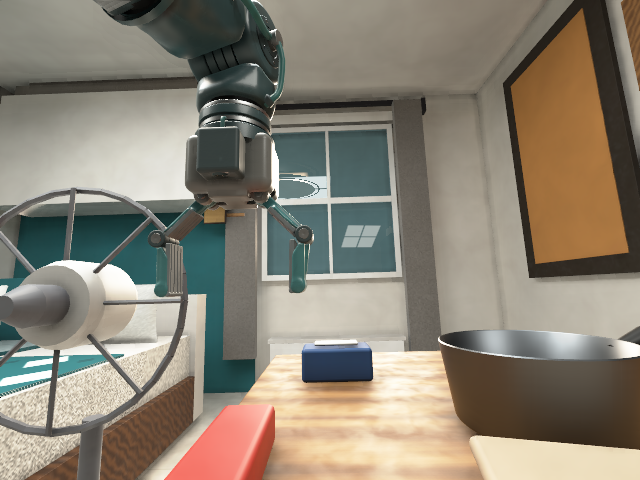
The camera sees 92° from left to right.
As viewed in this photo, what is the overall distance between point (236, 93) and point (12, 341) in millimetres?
2755

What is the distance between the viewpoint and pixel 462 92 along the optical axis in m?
3.096

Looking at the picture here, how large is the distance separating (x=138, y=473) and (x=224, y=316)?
1.293 metres

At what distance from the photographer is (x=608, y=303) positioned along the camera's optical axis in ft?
5.661

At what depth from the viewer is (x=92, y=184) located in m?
2.548

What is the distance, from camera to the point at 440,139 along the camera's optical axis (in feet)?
9.998

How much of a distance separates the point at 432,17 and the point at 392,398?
8.771 feet

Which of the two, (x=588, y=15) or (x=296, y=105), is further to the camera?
(x=296, y=105)

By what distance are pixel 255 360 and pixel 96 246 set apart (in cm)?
183.7

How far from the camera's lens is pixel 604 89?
166.1 cm

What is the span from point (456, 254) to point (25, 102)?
407.6cm

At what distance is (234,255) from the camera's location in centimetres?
271.3

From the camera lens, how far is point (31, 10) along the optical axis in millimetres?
2077

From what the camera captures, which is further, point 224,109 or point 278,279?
point 278,279

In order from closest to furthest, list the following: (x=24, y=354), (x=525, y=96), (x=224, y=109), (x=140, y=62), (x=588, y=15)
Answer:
(x=224, y=109) → (x=24, y=354) → (x=588, y=15) → (x=525, y=96) → (x=140, y=62)

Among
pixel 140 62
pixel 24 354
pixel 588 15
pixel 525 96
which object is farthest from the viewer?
pixel 140 62

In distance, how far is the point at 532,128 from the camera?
7.315 ft

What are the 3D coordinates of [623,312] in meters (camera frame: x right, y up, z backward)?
(1.622, -0.387, -1.640)

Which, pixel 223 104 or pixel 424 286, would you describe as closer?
pixel 223 104

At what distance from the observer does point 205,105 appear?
25.8 centimetres

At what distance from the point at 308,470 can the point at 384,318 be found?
266.5 centimetres

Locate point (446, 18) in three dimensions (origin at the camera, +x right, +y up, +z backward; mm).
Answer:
(920, 1612, -2233)

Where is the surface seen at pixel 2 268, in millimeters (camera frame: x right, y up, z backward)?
(-2868, -257, -2772)
